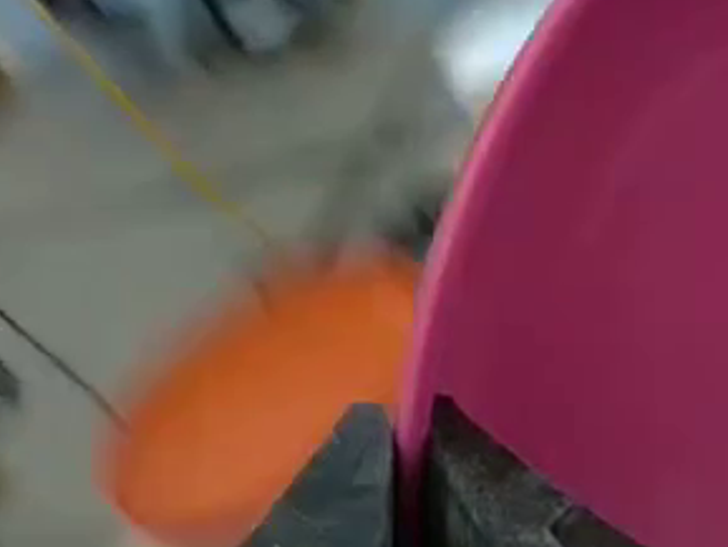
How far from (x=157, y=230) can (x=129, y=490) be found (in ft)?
9.806

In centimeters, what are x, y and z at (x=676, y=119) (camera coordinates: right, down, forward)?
(4.5, -2.2, 11.9)

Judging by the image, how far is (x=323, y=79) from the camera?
374.7 centimetres

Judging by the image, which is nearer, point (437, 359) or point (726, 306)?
point (437, 359)

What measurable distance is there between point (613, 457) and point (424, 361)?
0.045 meters

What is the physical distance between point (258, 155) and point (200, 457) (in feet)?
10.039

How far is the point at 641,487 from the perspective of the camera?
124 mm

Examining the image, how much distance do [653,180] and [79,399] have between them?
2.683 m

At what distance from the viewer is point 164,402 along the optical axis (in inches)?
17.95

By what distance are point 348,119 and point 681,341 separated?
3213 mm

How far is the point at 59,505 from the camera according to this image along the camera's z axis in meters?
2.217

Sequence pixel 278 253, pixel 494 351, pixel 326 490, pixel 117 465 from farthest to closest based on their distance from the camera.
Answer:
pixel 278 253 → pixel 117 465 → pixel 494 351 → pixel 326 490

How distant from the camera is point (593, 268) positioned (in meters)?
0.117

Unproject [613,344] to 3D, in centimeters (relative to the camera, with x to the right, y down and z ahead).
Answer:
(3.6, 1.0, 12.0)

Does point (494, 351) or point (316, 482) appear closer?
point (316, 482)

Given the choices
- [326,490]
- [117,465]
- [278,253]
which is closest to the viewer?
[326,490]

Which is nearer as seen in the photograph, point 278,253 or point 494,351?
point 494,351

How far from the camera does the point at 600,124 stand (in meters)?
0.113

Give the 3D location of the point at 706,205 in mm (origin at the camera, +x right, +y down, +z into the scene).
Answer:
(51, -10, 123)

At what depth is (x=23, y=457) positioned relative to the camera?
2.483 m

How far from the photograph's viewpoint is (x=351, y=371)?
0.438m

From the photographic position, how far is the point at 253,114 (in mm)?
3777

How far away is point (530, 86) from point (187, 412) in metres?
0.388
